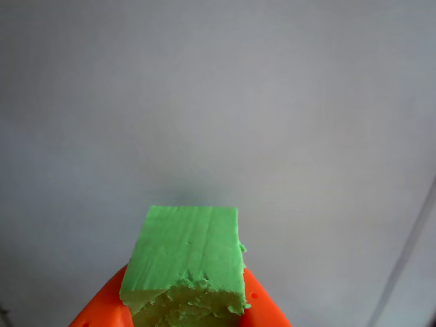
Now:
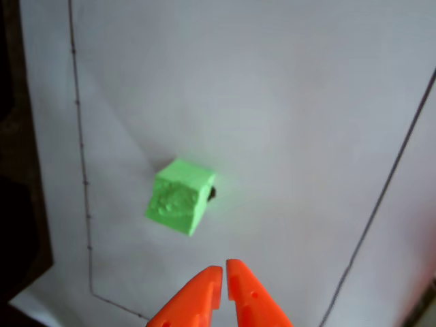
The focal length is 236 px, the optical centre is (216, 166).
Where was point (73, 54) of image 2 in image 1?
out of view
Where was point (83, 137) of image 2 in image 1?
out of view
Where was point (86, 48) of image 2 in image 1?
out of view
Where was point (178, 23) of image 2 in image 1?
out of view
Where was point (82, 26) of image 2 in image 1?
out of view
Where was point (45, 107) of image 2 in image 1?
out of view
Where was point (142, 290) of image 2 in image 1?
out of view
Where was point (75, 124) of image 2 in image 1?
out of view
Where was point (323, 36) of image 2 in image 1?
out of view
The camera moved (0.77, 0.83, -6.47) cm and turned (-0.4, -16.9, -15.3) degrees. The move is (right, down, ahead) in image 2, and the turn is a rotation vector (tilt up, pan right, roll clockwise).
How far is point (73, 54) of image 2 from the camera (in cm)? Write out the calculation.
Match in image 1: out of view, so can't triangulate
Estimated depth: about 16.9 cm
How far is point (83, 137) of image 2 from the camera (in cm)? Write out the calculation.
Match in image 1: out of view, so can't triangulate
Estimated depth: about 18.6 cm
